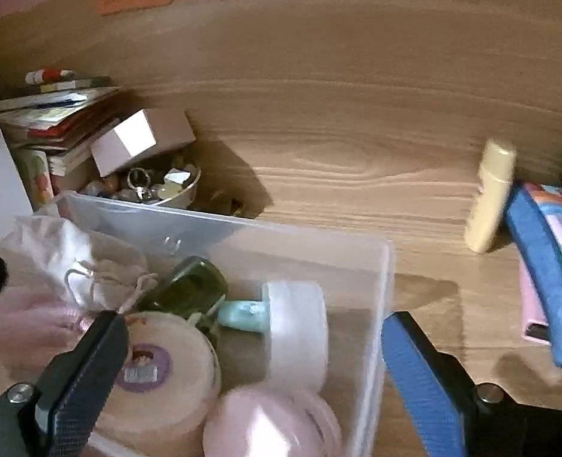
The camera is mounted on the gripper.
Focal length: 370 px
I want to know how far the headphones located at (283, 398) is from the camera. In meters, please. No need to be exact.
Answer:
0.14
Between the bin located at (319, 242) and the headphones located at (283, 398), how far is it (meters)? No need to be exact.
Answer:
0.11
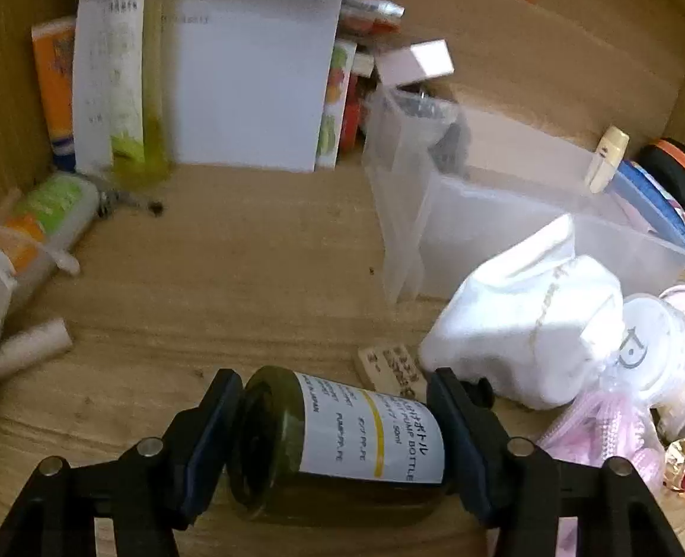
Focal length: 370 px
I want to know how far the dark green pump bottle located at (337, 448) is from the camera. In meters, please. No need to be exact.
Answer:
0.07
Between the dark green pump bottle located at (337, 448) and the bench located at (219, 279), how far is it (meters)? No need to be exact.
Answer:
0.14
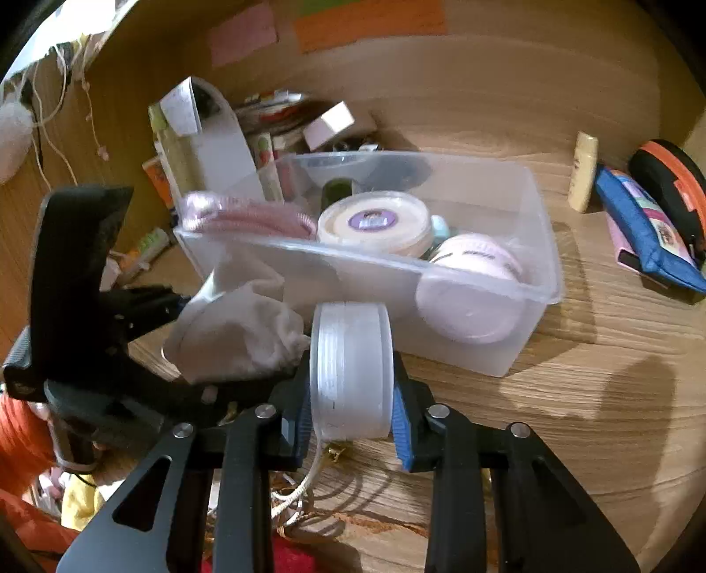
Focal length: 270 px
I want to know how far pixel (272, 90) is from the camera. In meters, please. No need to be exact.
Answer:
0.33
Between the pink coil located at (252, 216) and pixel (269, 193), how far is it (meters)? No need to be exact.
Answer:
0.13
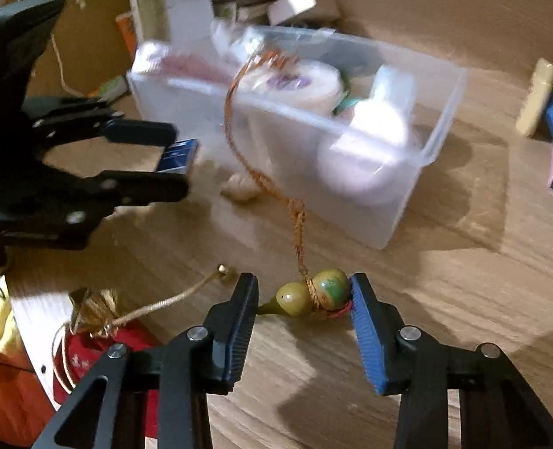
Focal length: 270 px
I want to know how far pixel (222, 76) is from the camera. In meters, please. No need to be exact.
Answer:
0.20
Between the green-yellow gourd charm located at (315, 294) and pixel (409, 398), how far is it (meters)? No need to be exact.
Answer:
0.06
